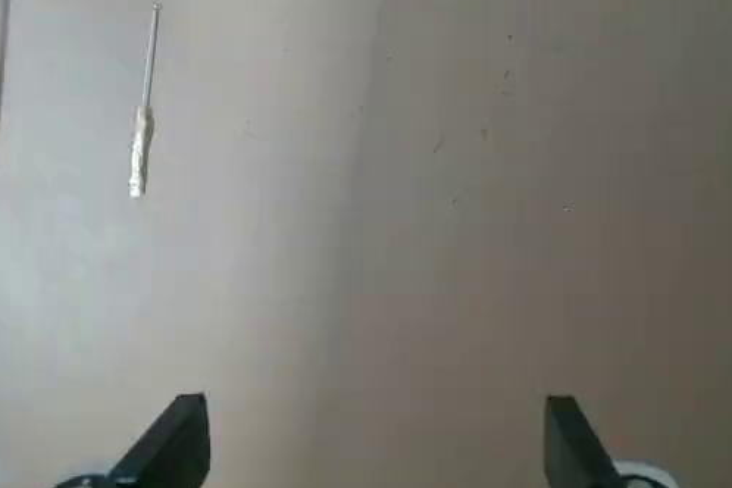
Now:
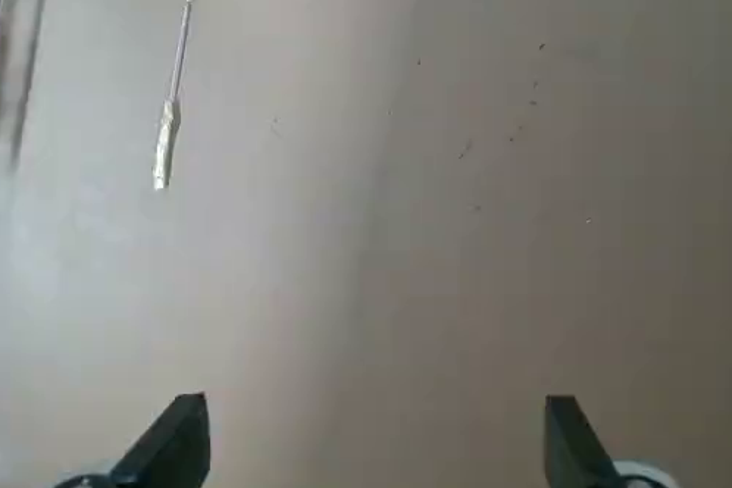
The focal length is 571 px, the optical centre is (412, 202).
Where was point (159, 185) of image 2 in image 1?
[135, 193]
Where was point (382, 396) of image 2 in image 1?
[370, 394]
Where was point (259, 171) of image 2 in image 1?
[235, 174]
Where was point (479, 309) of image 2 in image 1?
[463, 303]
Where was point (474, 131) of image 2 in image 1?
[449, 125]
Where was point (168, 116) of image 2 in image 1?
[141, 123]
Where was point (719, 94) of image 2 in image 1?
[695, 78]
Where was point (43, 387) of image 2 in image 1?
[31, 399]
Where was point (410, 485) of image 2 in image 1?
[402, 481]
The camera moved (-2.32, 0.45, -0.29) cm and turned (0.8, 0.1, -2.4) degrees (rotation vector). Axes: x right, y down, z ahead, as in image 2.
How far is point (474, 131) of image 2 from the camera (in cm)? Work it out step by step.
In image 1: (449, 125)
Lens distortion: small
Without the rotation = (449, 125) rotated by (-0.8, -0.1, 2.4) degrees = (451, 135)
Shift in x = 451 - 474 = -23 px
Pixels from centre = 451 - 412 = 39 px
Depth = (focal length * move right - pixels from centre * move ahead) / shift = (571 * (-2.32) - 39 * (-0.29)) / (-23) = (-1324.72 - (-11.31)) / (-23) = -1313.41 / (-23) = 57.1 cm
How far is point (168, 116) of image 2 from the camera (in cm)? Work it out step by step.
In image 1: (141, 123)
Lens distortion: small
Without the rotation = (141, 123) rotated by (-0.8, -0.1, 2.4) degrees = (144, 120)
Shift in x = 144 - 168 = -24 px
Pixels from centre = 144 - 412 = -268 px
Depth = (focal length * move right - pixels from centre * move ahead) / shift = (571 * (-2.32) - (-268) * (-0.29)) / (-24) = (-1324.72 - 77.72) / (-24) = -1402.44 / (-24) = 58.4 cm
